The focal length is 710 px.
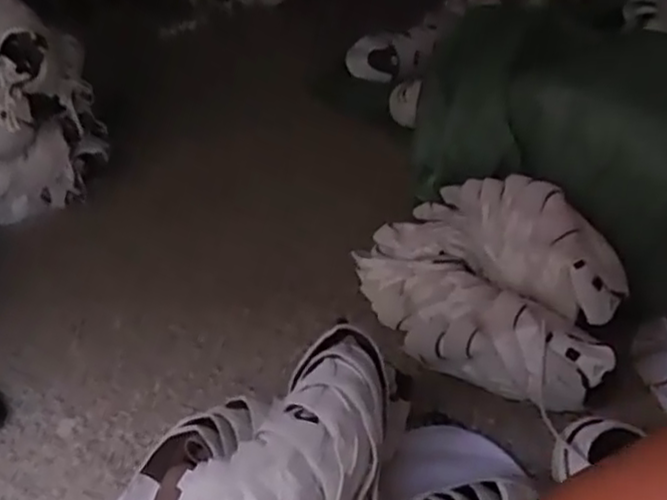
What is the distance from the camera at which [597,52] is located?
106.4 centimetres

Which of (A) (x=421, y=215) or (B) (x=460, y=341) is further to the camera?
(A) (x=421, y=215)

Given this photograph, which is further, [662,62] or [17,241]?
[17,241]

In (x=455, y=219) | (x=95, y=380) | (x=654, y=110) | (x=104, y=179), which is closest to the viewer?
(x=654, y=110)

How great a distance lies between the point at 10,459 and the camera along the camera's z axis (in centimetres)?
114.2

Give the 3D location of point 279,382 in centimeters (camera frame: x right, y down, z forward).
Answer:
(-8.6, 21.4, 115.5)

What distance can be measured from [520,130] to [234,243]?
82.7cm

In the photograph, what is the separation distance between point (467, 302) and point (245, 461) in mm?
437

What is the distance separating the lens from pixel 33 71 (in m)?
1.608

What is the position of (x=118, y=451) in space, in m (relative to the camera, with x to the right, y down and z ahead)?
(-0.334, 0.314, 1.123)

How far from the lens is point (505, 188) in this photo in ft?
3.493

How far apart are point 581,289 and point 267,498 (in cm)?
51.6

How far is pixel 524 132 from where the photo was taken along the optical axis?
3.604 ft

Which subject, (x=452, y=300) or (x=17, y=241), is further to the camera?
(x=17, y=241)

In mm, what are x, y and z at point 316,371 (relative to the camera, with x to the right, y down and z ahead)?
(-20, 148, 868)

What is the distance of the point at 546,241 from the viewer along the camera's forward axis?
1.011m

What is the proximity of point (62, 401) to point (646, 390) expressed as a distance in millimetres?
936

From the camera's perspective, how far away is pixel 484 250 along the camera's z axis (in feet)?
3.629

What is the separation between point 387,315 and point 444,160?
291 millimetres

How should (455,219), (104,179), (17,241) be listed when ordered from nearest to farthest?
(455,219) → (17,241) → (104,179)

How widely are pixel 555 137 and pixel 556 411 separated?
0.421m

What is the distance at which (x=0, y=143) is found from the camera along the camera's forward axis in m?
1.607

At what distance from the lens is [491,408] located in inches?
41.52
